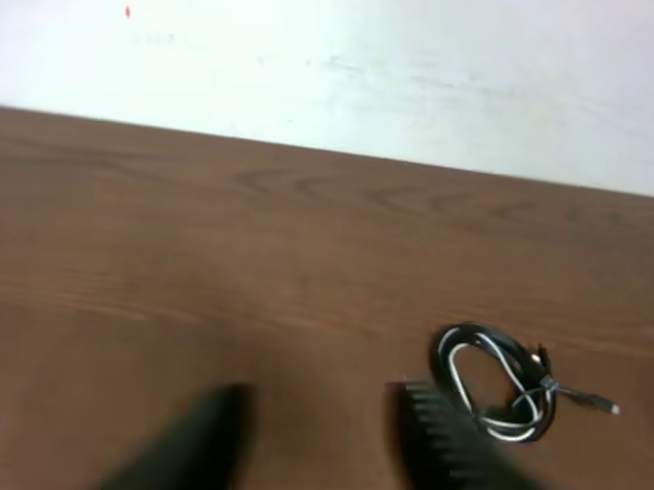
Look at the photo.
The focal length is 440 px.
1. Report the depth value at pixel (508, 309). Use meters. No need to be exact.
Estimated at 0.56 m.
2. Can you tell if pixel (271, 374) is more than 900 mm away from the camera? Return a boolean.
false
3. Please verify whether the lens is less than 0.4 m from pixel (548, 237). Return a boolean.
false
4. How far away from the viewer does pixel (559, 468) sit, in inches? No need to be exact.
17 in from the camera.
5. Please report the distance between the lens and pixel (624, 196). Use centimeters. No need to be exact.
Around 79 cm.
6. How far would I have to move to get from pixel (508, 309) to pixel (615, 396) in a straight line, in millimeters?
Just about 145 mm.
